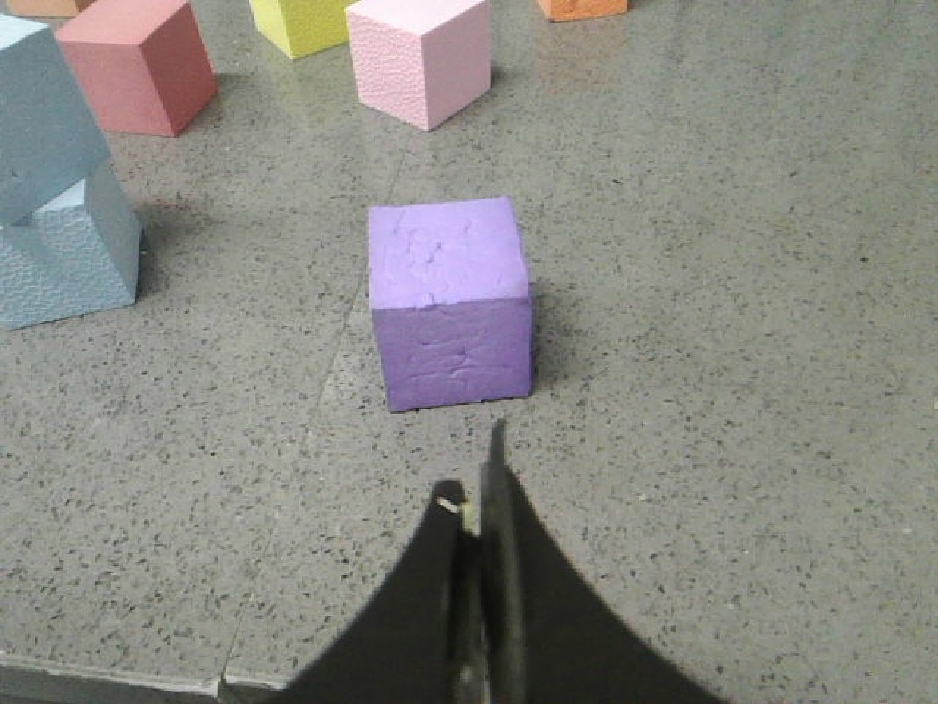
What's the biggest dimension of the purple cube?
=> 8.0 cm
From where this photo was taken, how far away is the purple cube?
=> 25.6 cm
Determine the physical width of the purple cube.
=> 5.7 cm
